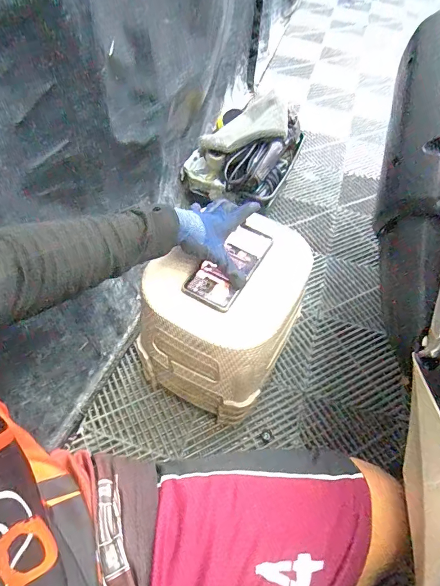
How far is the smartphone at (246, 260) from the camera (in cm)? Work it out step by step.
Opposite edges: (252, 228), (202, 303)
Physical span across the view ≈ 14.0 cm
Span in the image = √((252 - 202)² + (303 - 228)²) = 90 px
Focal length ≈ 380 px
Depth = focal length · physical span / span in the image = 380 · 14.0 / 90 = 59.1 cm
